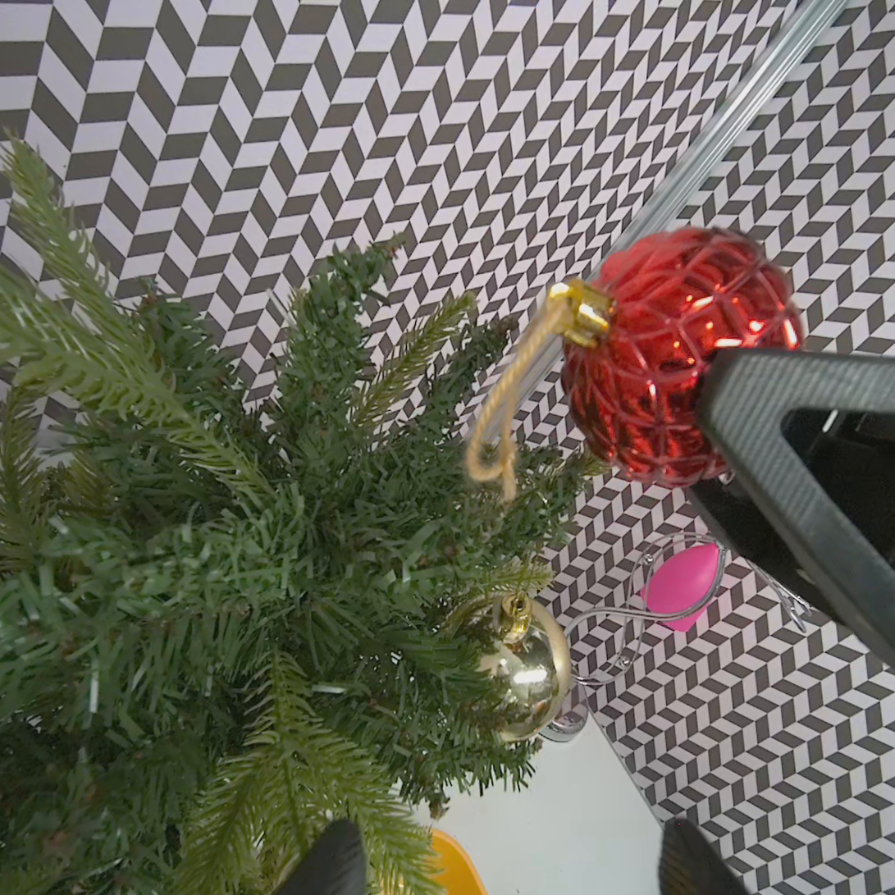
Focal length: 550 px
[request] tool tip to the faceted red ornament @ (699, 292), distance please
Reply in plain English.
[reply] Straight-line range from the fingertips to the faceted red ornament @ (699, 292): 4.2 inches.
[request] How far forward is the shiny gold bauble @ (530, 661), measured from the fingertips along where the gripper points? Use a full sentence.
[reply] Only counting the approach direction, the shiny gold bauble @ (530, 661) is forward of the fingertip plane by 4.0 inches.
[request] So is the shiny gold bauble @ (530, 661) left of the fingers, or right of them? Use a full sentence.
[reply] Aligning the TCP with the shiny gold bauble @ (530, 661) requires a shift to the right.
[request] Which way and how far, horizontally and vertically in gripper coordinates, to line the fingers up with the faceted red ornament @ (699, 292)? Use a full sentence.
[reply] The sideways and vertical offset from the gripper's axis to the faceted red ornament @ (699, 292) is 1.9 inches to the right and 2.9 inches up.
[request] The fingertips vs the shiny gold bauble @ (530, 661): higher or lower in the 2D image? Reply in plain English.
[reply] In the 2D image, the fingertips appear lower than the shiny gold bauble @ (530, 661).
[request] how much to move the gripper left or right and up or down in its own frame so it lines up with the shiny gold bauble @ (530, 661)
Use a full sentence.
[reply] The in-plane displacement from the gripper axis to the shiny gold bauble @ (530, 661) amounts to 0.9 inches to the right and 2.1 inches down.
